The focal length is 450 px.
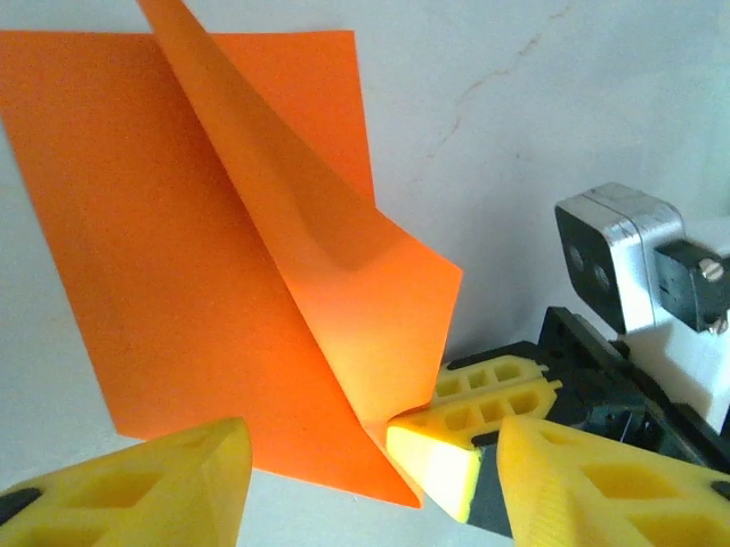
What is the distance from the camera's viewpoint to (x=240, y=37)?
4.85 inches

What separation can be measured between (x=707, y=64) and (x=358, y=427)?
0.363 meters

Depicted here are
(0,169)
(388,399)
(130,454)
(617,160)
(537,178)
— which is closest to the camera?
(130,454)

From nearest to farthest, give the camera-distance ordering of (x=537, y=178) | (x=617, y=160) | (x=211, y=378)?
(x=211, y=378)
(x=537, y=178)
(x=617, y=160)

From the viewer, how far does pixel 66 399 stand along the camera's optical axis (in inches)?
4.46

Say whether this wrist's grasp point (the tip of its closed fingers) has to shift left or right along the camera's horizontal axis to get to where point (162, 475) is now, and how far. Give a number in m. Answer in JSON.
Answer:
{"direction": "left", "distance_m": 0.033}

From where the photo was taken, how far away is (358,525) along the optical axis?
0.185 metres

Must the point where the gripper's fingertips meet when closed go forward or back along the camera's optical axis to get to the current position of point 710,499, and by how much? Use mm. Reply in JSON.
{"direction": "back", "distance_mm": 35}

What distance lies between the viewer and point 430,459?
6.05 inches

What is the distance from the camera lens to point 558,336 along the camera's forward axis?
0.195 metres

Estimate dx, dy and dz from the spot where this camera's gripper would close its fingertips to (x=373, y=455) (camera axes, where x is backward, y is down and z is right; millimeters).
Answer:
(-85, 38, 2)

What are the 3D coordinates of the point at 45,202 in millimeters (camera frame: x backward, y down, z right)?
(-103, -16, -75)

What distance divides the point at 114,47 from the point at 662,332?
188mm

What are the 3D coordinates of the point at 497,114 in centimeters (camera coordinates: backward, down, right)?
(-19.4, -6.9, 5.7)

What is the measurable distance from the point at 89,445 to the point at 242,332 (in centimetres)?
4.9

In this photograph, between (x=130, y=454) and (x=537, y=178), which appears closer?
(x=130, y=454)

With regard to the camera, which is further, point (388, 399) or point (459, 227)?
point (459, 227)

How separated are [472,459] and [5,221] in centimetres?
14.3

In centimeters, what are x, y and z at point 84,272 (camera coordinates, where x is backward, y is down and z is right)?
(-11.1, 0.0, -7.0)

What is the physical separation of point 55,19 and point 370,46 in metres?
0.089

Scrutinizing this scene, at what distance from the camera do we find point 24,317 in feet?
0.345

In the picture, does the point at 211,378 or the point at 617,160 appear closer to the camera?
the point at 211,378

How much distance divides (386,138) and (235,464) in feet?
0.386

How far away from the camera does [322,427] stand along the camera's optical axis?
0.162 metres

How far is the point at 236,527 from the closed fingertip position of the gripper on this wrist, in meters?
0.031

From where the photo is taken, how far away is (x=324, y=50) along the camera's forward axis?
5.46 inches

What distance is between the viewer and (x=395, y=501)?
0.625 ft
